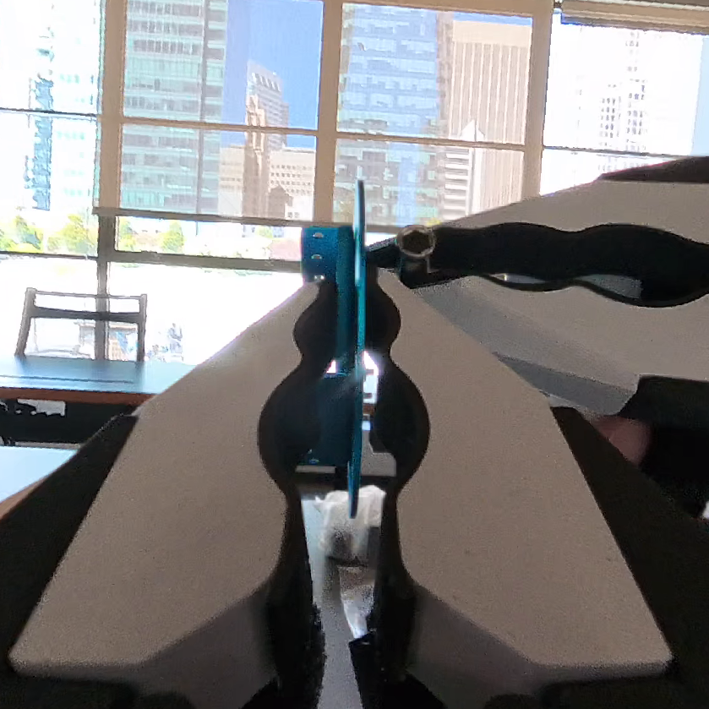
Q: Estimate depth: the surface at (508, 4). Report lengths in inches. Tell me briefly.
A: The camera sees the surface at (508, 4) at a depth of 148.4in.
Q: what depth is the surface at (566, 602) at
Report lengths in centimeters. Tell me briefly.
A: The range from the camera to the surface at (566, 602) is 7.0cm.
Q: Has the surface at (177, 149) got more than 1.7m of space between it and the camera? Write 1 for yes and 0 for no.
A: 1
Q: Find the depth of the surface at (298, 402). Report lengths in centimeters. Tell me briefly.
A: The surface at (298, 402) sits 10.2cm from the camera.
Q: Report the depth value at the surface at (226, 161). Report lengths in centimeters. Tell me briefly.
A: The range from the camera to the surface at (226, 161) is 387.5cm.
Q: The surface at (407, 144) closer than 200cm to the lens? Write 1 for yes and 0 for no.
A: 0
